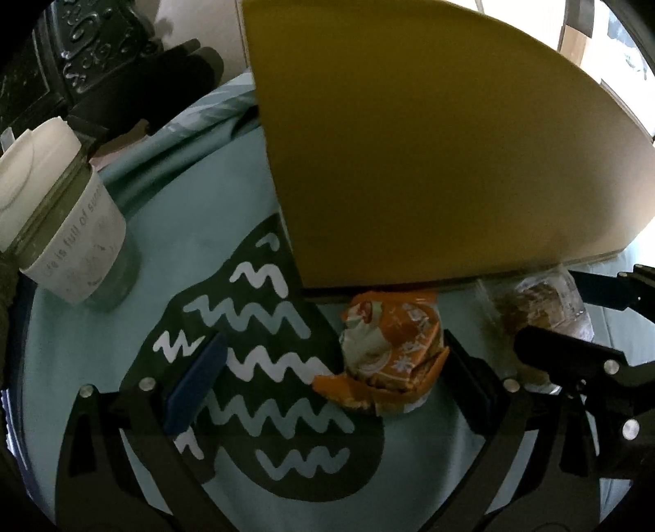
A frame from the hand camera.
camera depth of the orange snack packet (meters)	0.090
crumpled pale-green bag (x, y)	Crumpled pale-green bag not visible
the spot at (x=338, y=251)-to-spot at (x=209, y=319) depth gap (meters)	0.034
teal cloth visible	Yes
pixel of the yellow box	(x=430, y=163)
